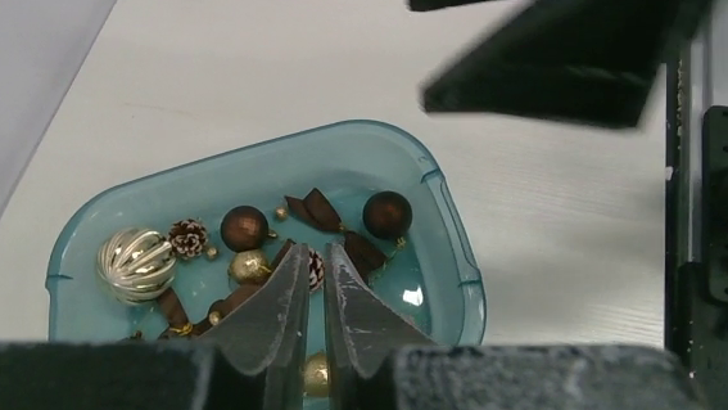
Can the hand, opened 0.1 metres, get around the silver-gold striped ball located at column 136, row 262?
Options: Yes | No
Yes
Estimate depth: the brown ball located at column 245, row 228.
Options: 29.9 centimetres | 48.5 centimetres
48.5 centimetres
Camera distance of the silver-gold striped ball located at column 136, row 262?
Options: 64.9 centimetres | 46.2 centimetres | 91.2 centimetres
46.2 centimetres
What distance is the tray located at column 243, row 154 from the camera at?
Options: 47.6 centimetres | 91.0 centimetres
47.6 centimetres
